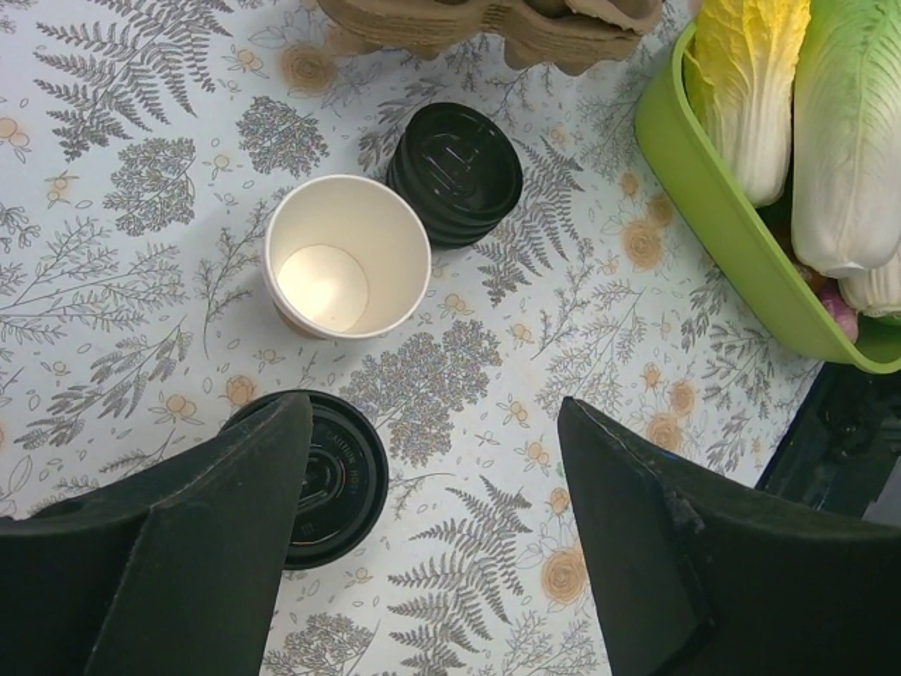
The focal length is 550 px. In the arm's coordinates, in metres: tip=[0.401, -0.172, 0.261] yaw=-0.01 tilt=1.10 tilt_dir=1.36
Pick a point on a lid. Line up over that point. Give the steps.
Lid: pixel (345, 482)
Spot straight below the gripper: (336, 426)
Error right in the picture: about 0.006 m
Error up in the picture: about -0.027 m
Picture right, in the arm's axes = (cos(yaw), sin(yaw)) = (cos(-0.01), sin(-0.01)) = (1.000, -0.010)
Picture up, in the arm's axes = (-sin(yaw), cos(yaw)) = (0.010, 1.000)
Move = error right * picture right + error up * picture up = 0.006 * (1.000, -0.010) + (-0.027) * (0.010, 1.000) = (0.006, -0.027) m
Target = tip + move = (0.401, -0.172) + (0.006, -0.027) = (0.407, -0.199) m
Length of the move = sqrt(0.006^2 + (-0.027)^2) = 0.028 m
Lined up before moving (within 0.02 m)? 0.028 >= 0.02, so no
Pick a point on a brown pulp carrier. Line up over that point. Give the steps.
Brown pulp carrier: pixel (570, 34)
Spot straight below the gripper: (336, 426)
Error right in the picture: about 0.126 m
Error up in the picture: about 0.236 m
Picture right, in the arm's axes = (cos(yaw), sin(yaw)) = (cos(-0.01), sin(-0.01)) = (1.000, -0.010)
Picture up, in the arm's axes = (-sin(yaw), cos(yaw)) = (0.010, 1.000)
Move = error right * picture right + error up * picture up = 0.126 * (1.000, -0.010) + 0.236 * (0.010, 1.000) = (0.128, 0.235) m
Target = tip + move = (0.401, -0.172) + (0.128, 0.235) = (0.529, 0.063) m
Length of the move = sqrt(0.128^2 + 0.235^2) = 0.268 m
Lined up before moving (within 0.02 m)? 0.268 >= 0.02, so no
